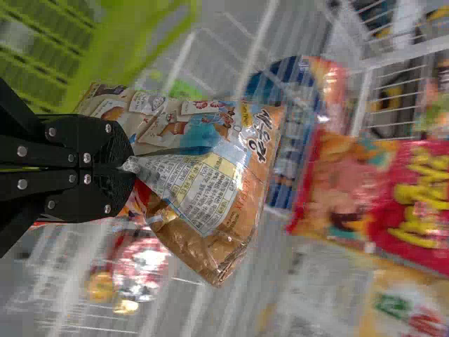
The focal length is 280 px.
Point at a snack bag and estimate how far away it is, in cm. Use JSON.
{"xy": [409, 227], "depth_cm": 30.5}
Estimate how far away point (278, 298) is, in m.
0.347
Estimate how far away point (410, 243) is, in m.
0.302
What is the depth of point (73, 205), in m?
0.125
